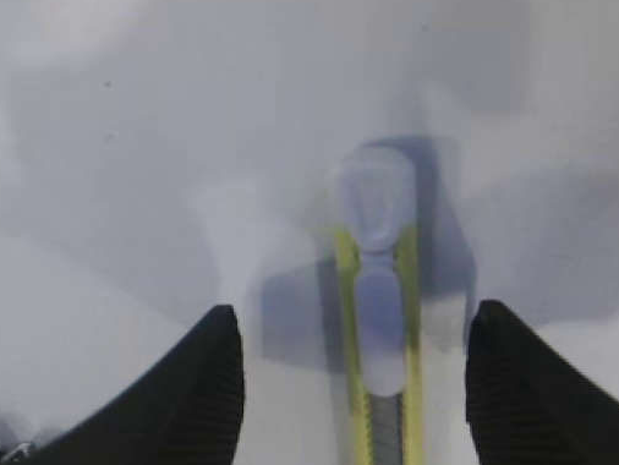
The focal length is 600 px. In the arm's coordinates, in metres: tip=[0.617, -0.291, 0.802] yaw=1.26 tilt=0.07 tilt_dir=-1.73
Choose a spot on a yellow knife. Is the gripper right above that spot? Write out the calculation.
Yellow knife: pixel (378, 412)
Going straight down, the gripper lands at: (350, 320)
Offset right in the picture: about 0.006 m
Offset up in the picture: about -0.018 m
Picture right, in the arm's axes = (cos(yaw), sin(yaw)) = (cos(1.26), sin(1.26)) = (0.306, 0.952)
Picture up, in the arm's axes = (-sin(yaw), cos(yaw)) = (-0.952, 0.306)
Move = offset right * picture right + offset up * picture up = 0.006 * (0.306, 0.952) + (-0.018) * (-0.952, 0.306) = (0.019, 0.000) m
Goal = tip + move = (0.617, -0.291) + (0.019, 0.000) = (0.636, -0.291) m
Distance to move = sqrt(0.019^2 + 0.000^2) = 0.019 m
Lined up (within 0.02 m)? 0.019 < 0.02, so yes
